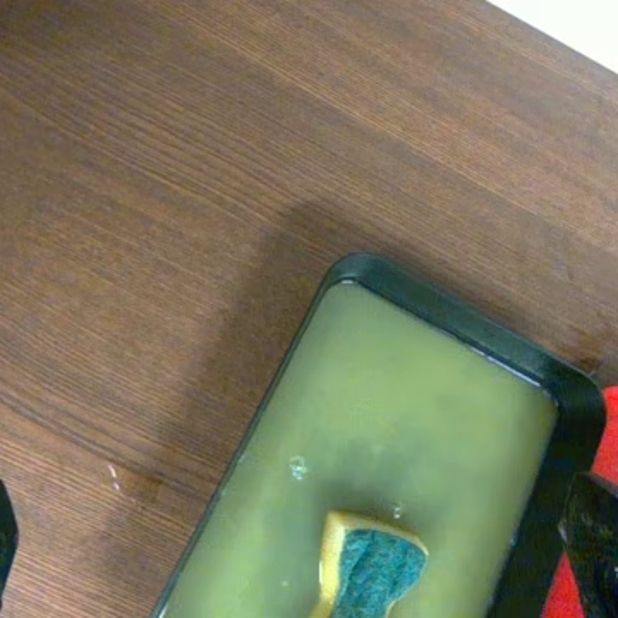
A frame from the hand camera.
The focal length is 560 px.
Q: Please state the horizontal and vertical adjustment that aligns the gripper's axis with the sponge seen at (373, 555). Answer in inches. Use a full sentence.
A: The in-plane displacement from the gripper axis to the sponge seen at (373, 555) amounts to 1.7in right and 7.0in down.
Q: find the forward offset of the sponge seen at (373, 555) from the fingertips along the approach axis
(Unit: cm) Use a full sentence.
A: In the pointing direction, the distance still to close between the jaws and the sponge seen at (373, 555) is 13.9cm.
